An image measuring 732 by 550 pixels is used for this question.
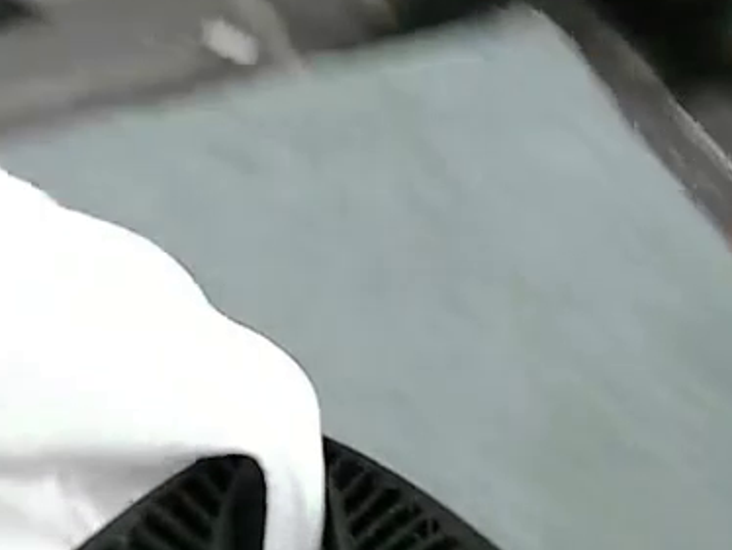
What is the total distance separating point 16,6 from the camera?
1371 millimetres

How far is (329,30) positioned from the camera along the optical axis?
1449mm

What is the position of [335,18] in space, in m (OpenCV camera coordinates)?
(-0.050, -0.417, 1.465)

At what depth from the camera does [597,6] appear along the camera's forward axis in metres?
1.699

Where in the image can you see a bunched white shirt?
(22,355)

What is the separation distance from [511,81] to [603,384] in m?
0.196

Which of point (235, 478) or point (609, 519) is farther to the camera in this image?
point (609, 519)

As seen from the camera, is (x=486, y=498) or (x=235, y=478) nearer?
(x=235, y=478)

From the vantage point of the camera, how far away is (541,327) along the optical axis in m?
0.452

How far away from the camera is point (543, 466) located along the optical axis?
416mm

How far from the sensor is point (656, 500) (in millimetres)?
417

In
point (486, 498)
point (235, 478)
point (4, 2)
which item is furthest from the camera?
point (4, 2)

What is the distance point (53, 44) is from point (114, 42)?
0.293ft

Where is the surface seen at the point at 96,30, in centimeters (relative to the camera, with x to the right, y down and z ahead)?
(-41.5, -37.6, 137.1)

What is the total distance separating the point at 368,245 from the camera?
0.463 m

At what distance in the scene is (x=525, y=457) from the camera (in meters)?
0.417

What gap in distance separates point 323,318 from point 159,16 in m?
1.104

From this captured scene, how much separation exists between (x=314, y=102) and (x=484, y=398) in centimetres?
19.6
